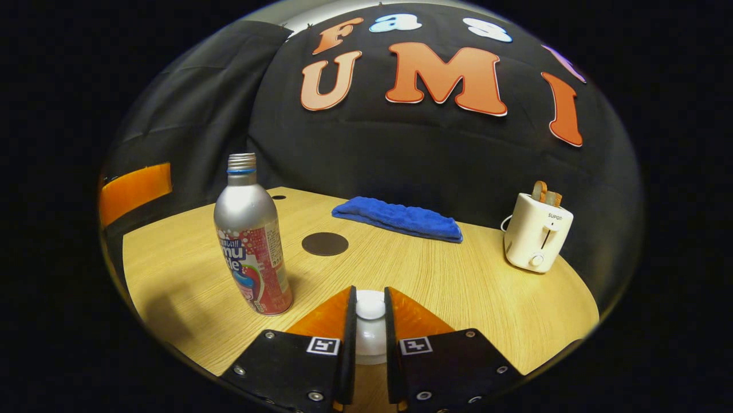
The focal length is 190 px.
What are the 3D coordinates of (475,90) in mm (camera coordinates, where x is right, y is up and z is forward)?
(291, 373, 323)

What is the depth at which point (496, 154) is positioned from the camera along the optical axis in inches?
15.12

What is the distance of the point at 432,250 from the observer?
357mm

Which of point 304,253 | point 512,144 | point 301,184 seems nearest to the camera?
point 304,253

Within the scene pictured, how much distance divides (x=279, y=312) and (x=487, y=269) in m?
0.36

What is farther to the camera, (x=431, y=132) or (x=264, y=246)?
(x=431, y=132)

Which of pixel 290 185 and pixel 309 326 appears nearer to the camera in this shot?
pixel 309 326

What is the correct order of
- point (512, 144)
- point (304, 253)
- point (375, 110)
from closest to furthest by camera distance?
point (304, 253) → point (512, 144) → point (375, 110)

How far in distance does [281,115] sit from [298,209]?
21.40 inches

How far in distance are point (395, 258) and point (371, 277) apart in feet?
0.25

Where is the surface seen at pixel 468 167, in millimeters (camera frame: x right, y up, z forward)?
(278, 138, 442)

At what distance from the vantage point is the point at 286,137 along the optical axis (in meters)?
0.69

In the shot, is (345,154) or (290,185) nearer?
(345,154)

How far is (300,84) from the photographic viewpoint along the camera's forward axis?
0.57 metres

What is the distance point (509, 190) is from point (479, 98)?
1.004 ft

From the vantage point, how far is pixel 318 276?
0.828 feet

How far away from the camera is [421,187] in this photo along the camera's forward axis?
52.9 cm

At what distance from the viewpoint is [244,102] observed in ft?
2.04

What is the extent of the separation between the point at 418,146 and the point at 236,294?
563 mm

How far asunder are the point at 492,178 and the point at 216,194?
1.05 m

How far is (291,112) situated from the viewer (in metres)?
0.64

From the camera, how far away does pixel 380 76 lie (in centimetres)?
43.3

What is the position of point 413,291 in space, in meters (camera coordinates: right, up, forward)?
(0.064, -0.131, 0.235)
